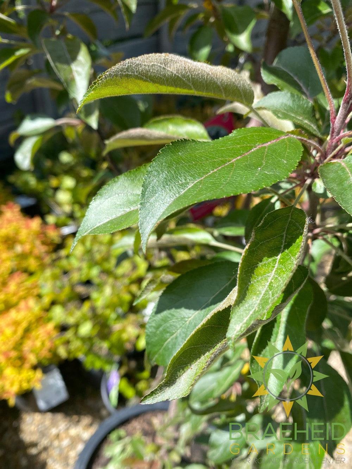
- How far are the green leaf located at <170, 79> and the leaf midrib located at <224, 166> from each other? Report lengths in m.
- 0.058 meters
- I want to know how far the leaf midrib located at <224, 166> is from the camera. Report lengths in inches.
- 9.5 inches
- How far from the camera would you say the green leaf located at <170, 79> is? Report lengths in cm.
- 26.9 centimeters
